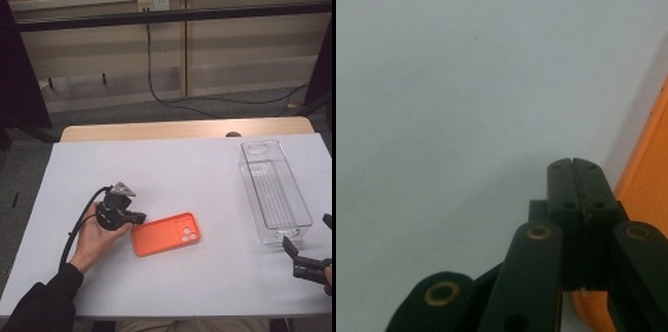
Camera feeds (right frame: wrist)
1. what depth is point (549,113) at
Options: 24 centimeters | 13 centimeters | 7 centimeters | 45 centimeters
13 centimeters
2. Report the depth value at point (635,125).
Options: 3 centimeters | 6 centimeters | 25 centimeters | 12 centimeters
12 centimeters
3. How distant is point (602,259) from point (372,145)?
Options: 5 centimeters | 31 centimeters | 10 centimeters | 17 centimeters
10 centimeters
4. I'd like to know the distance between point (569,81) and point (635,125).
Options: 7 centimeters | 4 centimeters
4 centimeters
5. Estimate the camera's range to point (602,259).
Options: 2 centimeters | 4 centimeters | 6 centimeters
6 centimeters
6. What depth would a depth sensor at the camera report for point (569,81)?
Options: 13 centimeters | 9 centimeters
13 centimeters
